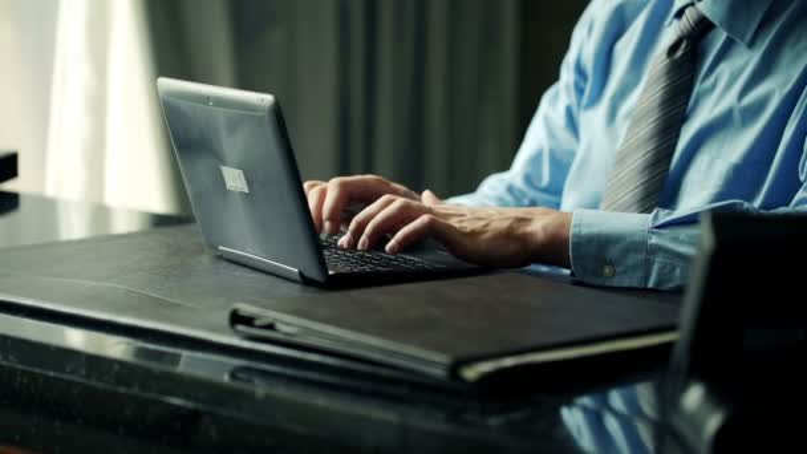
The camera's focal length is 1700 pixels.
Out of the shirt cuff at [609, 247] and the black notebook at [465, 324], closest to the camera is the black notebook.
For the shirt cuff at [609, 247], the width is eight centimetres.
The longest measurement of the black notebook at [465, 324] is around thirty-four centimetres.
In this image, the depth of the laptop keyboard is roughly one hundred fifty-nine centimetres.
